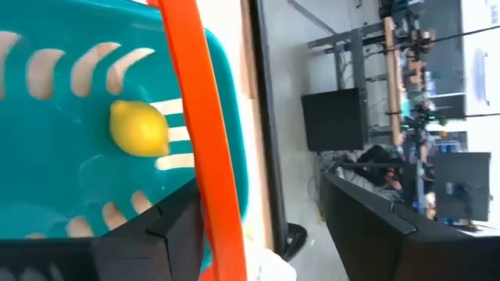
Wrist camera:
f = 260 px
how wide is the small yellow lemon, more than 1 inch? True or false?
true
When you look at this photo, can you tell me which of the two, the small yellow lemon or the orange handle, is positioned farther away from the camera that took it?
The small yellow lemon, by depth.
